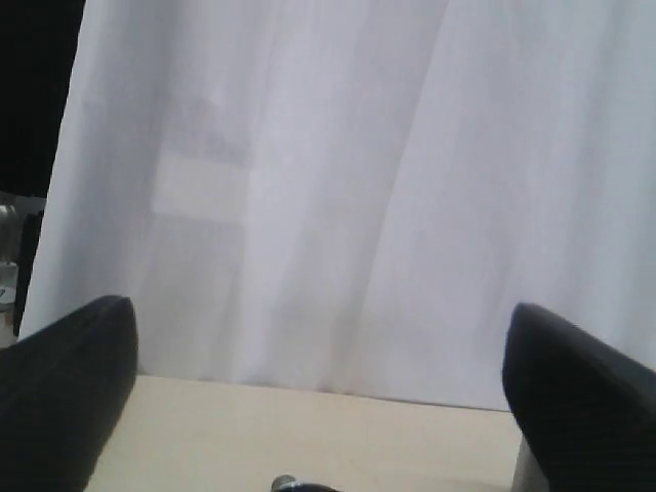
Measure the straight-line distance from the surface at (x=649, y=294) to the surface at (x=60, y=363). 877 mm
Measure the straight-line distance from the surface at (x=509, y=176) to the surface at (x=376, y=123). 207 mm
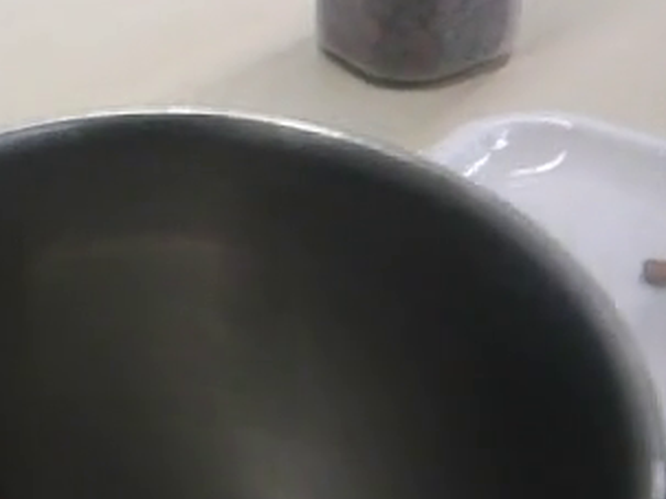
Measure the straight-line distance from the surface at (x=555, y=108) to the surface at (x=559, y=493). 271 mm
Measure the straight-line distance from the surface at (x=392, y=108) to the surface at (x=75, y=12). 151 mm
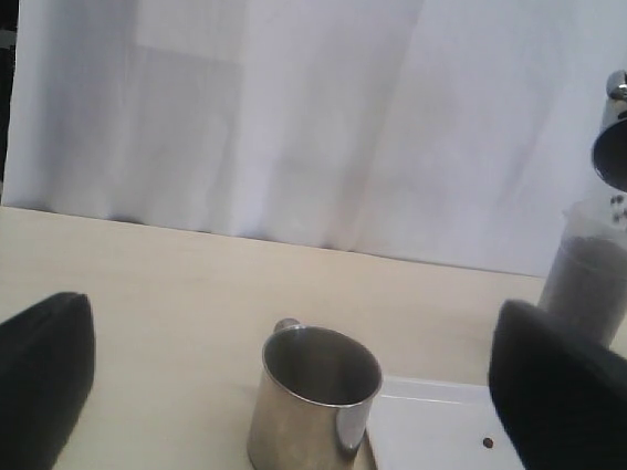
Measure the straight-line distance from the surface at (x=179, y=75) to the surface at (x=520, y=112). 417 mm
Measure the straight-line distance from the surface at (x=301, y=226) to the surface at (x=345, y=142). 126 mm
